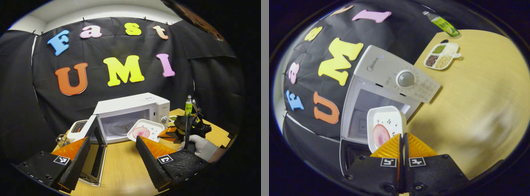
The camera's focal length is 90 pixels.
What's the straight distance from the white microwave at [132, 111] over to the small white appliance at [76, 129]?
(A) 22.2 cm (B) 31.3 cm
B
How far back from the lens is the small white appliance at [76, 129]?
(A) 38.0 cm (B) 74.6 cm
A
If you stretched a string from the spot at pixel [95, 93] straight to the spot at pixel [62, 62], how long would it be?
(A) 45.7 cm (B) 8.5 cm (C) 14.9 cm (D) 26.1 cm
A
